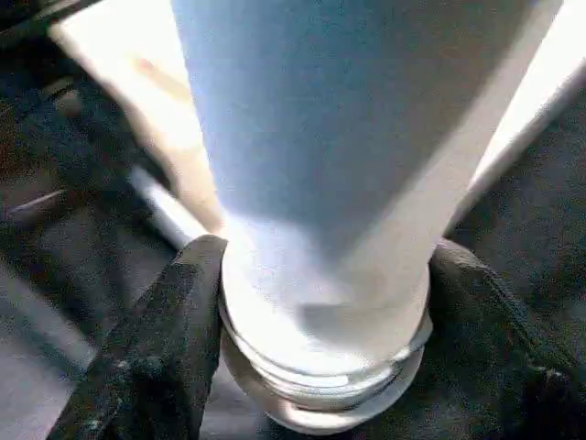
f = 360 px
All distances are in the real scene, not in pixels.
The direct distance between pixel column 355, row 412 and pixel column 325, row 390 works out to 0.6 in.
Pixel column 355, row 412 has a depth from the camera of 3.7 in.
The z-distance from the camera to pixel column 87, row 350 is 6.4 in.
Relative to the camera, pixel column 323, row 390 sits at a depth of 3.4 in.
